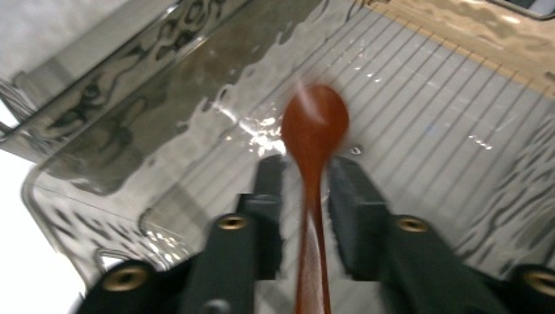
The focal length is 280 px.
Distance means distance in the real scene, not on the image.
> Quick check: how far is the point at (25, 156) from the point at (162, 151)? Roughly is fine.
approx. 0.07 m
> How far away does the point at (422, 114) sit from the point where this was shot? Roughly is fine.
approx. 0.19 m
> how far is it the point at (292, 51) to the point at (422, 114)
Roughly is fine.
approx. 0.10 m
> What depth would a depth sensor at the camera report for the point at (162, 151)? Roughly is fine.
approx. 0.19 m
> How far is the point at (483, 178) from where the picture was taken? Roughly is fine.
approx. 0.17 m
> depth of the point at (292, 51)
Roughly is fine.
approx. 0.22 m
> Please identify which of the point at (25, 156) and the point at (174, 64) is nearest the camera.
the point at (25, 156)
